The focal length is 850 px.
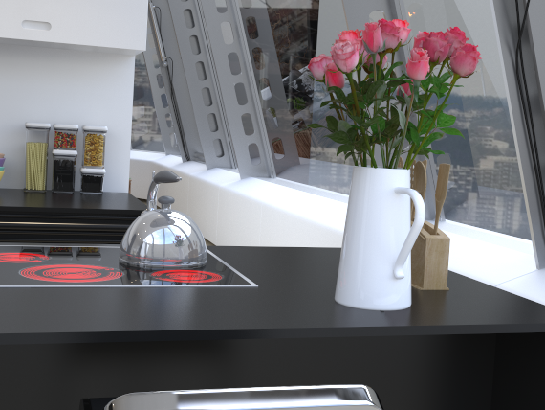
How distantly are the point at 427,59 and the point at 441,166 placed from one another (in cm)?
48

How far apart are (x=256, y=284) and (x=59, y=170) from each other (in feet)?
7.30

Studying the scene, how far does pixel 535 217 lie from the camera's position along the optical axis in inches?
134

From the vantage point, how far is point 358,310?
5.57ft

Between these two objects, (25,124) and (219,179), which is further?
(219,179)

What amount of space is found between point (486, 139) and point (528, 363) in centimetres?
245

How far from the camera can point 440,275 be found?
6.49 ft

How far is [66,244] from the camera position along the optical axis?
237 cm

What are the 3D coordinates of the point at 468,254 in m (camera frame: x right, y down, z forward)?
(0.91, 0.23, 3.91)

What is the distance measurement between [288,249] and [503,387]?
79 cm

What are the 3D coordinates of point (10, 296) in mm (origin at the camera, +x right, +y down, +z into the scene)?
(-503, 175, 1662)

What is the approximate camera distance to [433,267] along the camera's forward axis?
197 cm

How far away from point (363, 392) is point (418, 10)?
3640 millimetres

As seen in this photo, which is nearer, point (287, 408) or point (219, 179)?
point (287, 408)

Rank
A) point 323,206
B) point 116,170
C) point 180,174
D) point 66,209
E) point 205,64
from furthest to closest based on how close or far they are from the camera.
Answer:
point 180,174, point 205,64, point 323,206, point 116,170, point 66,209

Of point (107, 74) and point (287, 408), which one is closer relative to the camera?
point (287, 408)

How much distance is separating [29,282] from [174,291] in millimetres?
303

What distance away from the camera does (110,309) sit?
5.22ft

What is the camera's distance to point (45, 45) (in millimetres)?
3876

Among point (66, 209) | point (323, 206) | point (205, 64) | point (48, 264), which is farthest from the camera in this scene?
point (205, 64)

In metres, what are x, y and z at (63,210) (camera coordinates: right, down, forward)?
(-0.80, 0.02, 3.31)

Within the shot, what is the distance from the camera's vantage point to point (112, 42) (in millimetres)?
3755

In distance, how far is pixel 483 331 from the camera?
1634 mm
